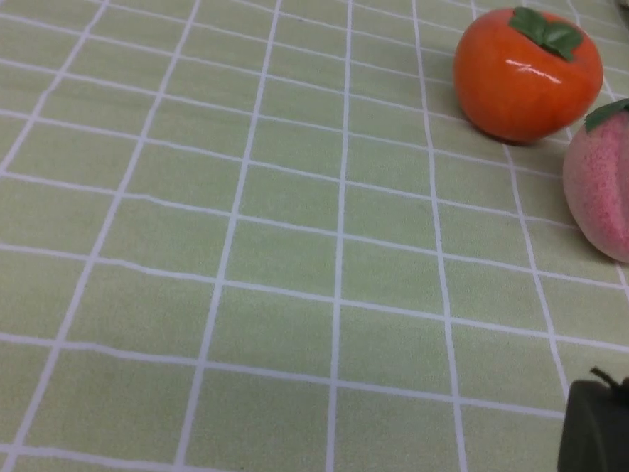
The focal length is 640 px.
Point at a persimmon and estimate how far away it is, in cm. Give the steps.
Location: (529, 65)
Opposite edges: (454, 59), (598, 93)
Size in the image = √((598 - 454)² + (93 - 59)²) = 148 px
Real size ≈ 7.9 cm
Distance from the camera = focal length × real size / size in the image = 640 × 7.9 / 148 = 34.2 cm
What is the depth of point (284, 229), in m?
0.289
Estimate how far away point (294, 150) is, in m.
0.336
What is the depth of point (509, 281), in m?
0.306
